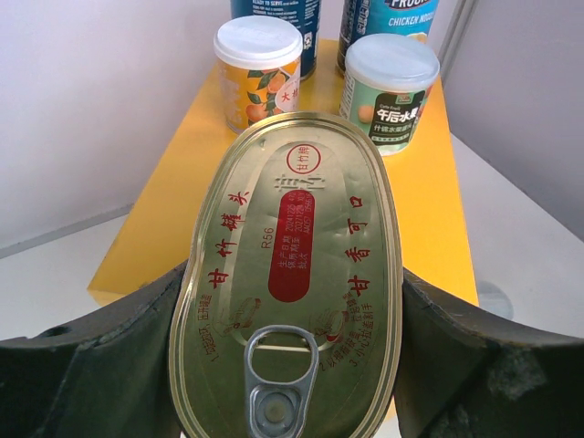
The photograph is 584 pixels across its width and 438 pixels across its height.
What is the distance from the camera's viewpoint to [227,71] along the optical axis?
10.30 inches

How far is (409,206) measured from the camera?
0.263 meters

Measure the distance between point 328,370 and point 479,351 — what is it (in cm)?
5.0

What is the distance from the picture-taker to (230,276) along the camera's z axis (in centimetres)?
12.0

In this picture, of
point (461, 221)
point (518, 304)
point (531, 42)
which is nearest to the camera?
point (461, 221)

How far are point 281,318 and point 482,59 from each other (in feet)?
2.871

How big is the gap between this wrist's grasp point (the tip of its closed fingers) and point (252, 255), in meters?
0.028

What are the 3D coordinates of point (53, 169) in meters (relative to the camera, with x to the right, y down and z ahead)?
(-0.400, -0.083, 0.582)

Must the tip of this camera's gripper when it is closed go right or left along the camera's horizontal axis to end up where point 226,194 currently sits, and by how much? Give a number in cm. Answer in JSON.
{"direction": "left", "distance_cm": 2.4}

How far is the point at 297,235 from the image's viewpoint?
13.0 centimetres

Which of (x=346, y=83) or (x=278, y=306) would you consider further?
(x=346, y=83)

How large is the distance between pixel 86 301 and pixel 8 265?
17.1 cm

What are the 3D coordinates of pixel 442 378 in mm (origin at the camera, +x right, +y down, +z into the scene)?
(34, 37, 81)

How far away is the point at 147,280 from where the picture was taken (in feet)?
0.721

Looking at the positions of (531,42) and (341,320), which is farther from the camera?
(531,42)

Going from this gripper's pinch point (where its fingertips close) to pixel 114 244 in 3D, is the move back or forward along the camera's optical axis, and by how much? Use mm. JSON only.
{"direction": "forward", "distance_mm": 86}

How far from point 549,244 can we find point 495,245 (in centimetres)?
10.9

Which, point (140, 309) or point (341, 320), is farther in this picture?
point (341, 320)

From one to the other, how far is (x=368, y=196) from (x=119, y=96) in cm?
54.1

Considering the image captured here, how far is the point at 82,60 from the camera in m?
0.489

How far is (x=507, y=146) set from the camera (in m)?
0.800

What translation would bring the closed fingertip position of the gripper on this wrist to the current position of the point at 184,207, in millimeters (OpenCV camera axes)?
(-77, -27, 107)

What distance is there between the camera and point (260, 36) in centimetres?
26.1

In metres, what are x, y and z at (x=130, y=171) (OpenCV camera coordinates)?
(-0.306, -0.091, 0.659)

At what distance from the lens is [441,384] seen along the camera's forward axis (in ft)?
0.267

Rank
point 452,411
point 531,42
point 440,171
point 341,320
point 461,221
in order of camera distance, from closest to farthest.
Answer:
point 452,411, point 341,320, point 461,221, point 440,171, point 531,42

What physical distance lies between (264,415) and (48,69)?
0.564 metres
